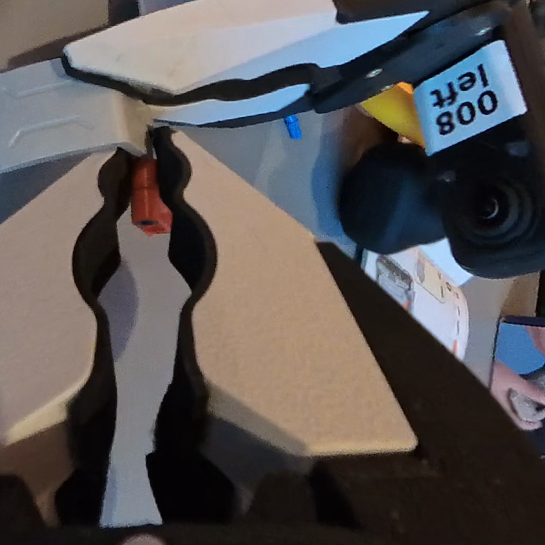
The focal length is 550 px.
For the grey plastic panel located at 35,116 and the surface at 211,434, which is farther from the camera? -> grey plastic panel located at 35,116
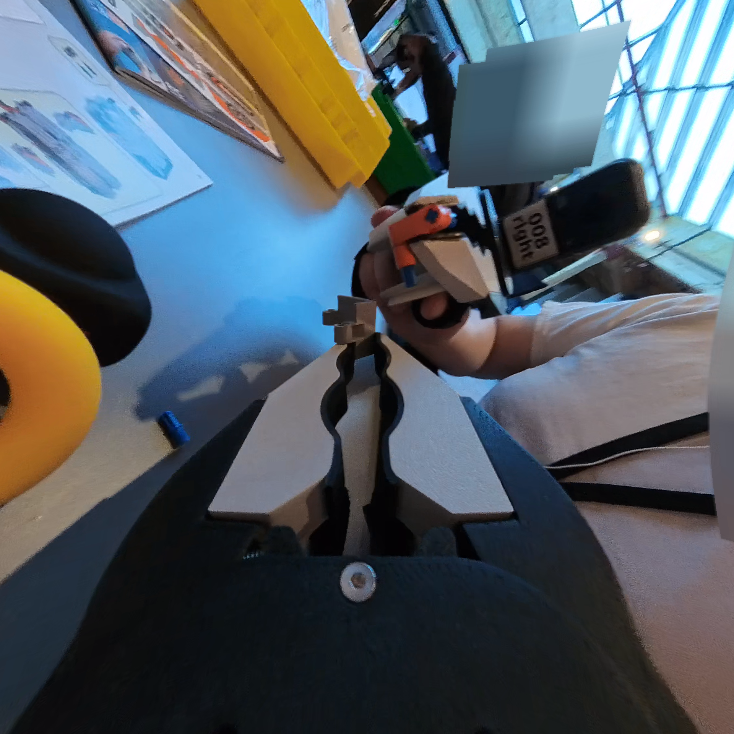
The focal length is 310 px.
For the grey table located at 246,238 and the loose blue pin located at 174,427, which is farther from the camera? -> grey table
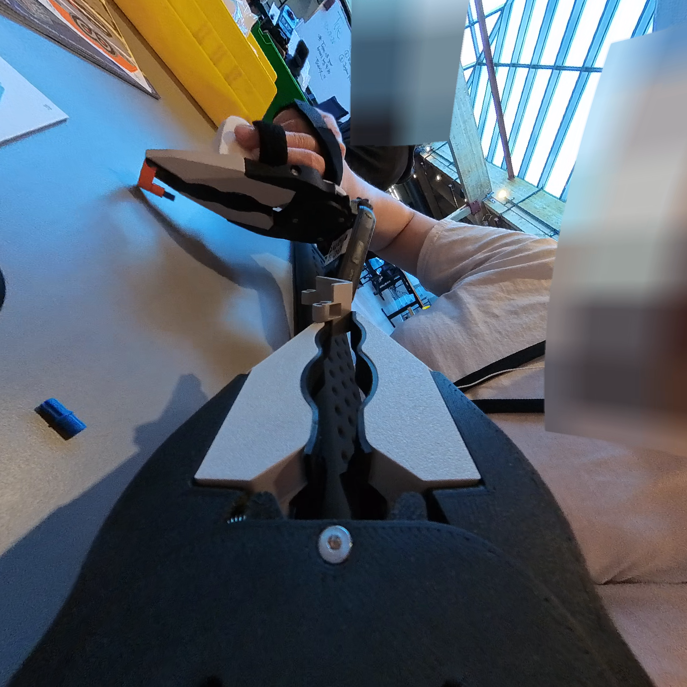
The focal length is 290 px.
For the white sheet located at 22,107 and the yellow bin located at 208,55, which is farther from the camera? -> yellow bin
